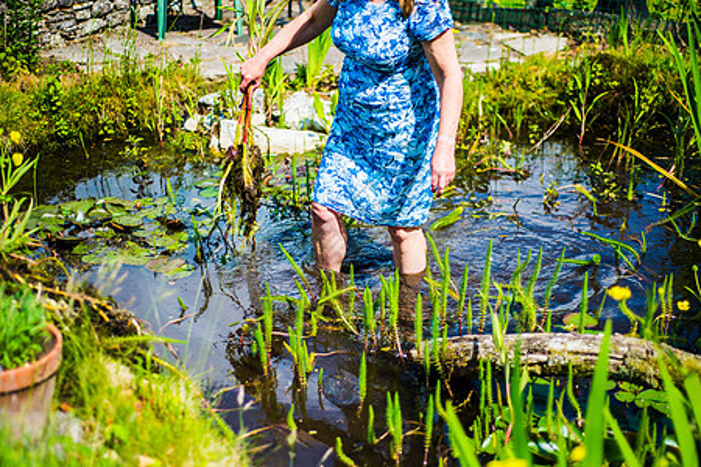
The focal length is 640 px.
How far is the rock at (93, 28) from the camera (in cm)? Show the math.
Edges: (76, 32), (105, 20)
Physical span ≈ 37.8 cm
Span in the image = √((105 − 76)² + (32 − 20)²) = 31 px
Distance from the camera = focal length × physical span / span in the image = 640 × 37.8 / 31 = 780.4 cm
